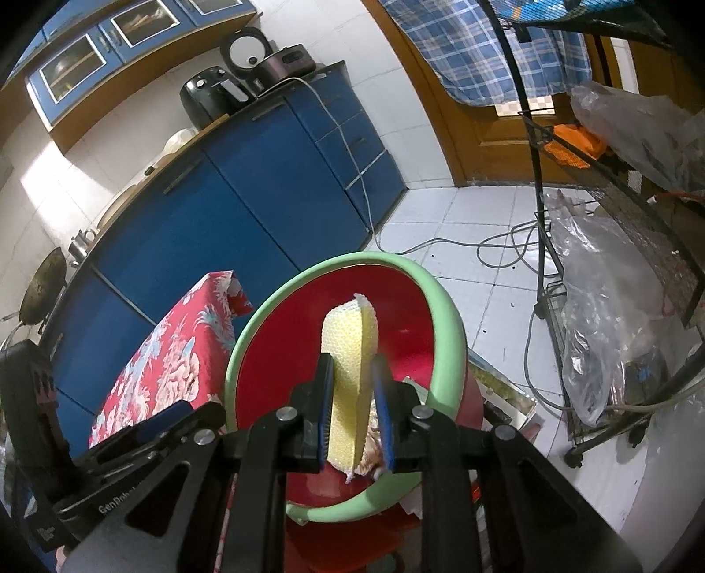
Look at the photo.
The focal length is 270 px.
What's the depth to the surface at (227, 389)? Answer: 256 mm
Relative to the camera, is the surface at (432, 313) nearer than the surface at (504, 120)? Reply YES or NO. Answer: YES
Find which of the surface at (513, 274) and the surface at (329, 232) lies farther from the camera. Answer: the surface at (329, 232)
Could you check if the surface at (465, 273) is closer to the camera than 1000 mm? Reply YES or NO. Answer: YES
